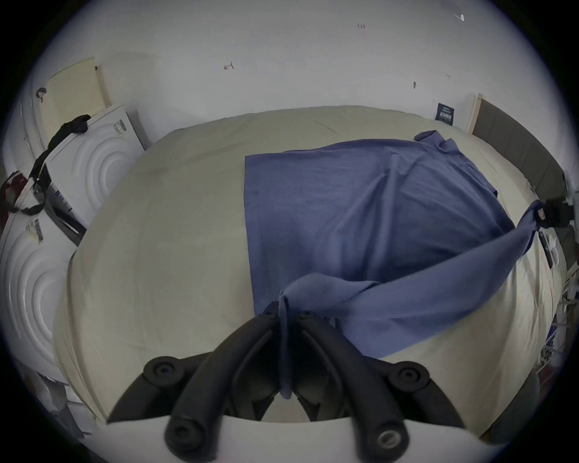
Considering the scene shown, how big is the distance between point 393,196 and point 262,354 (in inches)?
10.03

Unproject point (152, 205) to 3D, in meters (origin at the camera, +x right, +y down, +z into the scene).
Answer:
(-0.293, -0.058, 0.285)

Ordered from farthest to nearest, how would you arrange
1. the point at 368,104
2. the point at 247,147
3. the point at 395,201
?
1. the point at 368,104
2. the point at 247,147
3. the point at 395,201

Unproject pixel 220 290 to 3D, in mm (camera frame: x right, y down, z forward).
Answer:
(-77, 65, 174)

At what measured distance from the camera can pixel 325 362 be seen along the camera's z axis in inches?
2.19

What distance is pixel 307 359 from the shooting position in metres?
0.072

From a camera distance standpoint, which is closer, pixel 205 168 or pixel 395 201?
pixel 395 201

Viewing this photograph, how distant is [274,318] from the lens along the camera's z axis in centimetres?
8.8

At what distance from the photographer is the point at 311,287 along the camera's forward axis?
0.122 metres

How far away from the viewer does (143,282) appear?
0.184 m

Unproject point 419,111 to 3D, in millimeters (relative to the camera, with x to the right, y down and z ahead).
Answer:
(773, -721, 655)

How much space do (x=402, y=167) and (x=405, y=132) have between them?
305 millimetres

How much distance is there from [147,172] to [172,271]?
43.1 cm

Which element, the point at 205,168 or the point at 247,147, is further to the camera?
the point at 247,147

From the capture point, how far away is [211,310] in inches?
6.35

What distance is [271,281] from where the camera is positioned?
0.174 meters

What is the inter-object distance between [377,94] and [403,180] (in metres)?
0.787

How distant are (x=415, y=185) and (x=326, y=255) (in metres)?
0.217

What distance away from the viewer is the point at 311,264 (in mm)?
179

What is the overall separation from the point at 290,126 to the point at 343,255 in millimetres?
431

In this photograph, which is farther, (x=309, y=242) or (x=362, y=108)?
(x=362, y=108)

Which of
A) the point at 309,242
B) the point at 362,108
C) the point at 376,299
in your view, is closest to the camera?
the point at 376,299

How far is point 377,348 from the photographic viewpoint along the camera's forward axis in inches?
4.69
